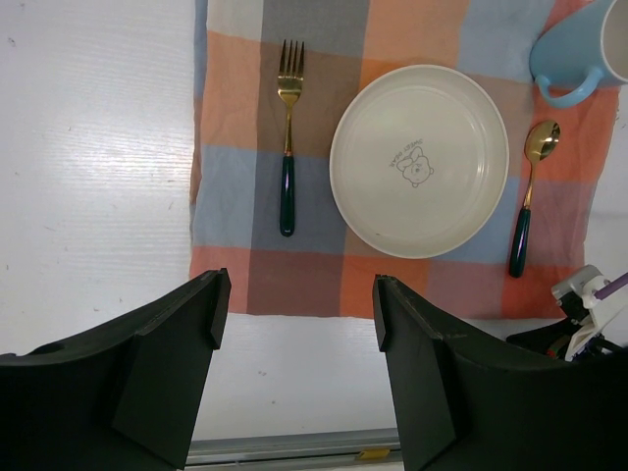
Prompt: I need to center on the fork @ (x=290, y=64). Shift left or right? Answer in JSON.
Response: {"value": "left"}

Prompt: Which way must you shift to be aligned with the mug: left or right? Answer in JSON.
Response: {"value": "right"}

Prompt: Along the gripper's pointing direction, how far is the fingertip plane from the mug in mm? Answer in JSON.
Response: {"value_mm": 273}

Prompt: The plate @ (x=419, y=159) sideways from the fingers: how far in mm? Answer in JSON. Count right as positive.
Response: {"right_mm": 118}

